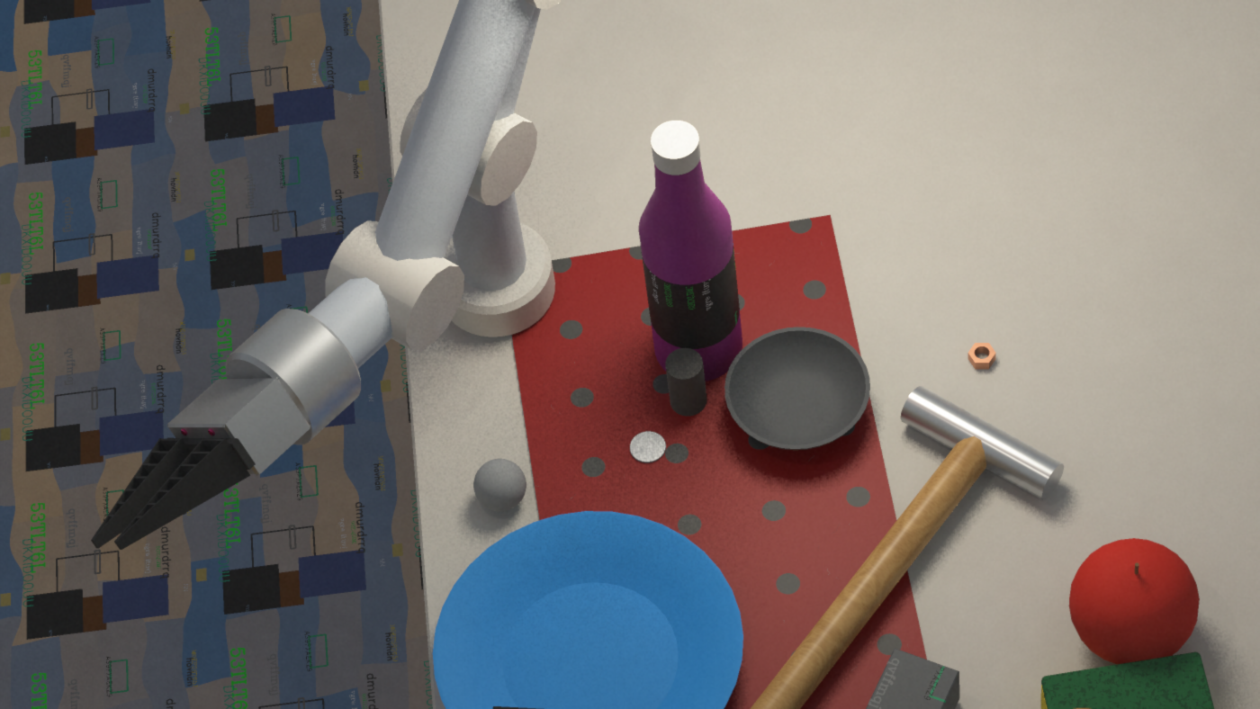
**Depth of the cylinder @ (x=686, y=381) from the viewer?**
I'd say 2.3 m.

**Estimate depth: the hammer @ (x=911, y=533).**
Roughly 2.3 m from the viewpoint.

**the camera and the bottle @ (x=688, y=256) more than 0.9 m apart? Answer yes or no.**
yes

**Using depth, how far is the cylinder @ (x=686, y=381) from the nut @ (x=982, y=349)?**
Best guess: 0.2 m.

**How far back from the lens is the nut @ (x=982, y=349)?**
Approximately 2.4 m.

**Need depth of the spot at pixel (x=458, y=518) from the camera.**
2.3 m from the camera.

**Can you estimate how far the bottle @ (x=688, y=256) is from the hammer @ (x=911, y=533)?**
About 0.2 m.

**distance the spot at pixel (x=456, y=453) and the spot at pixel (x=1095, y=696)**
About 0.5 m.

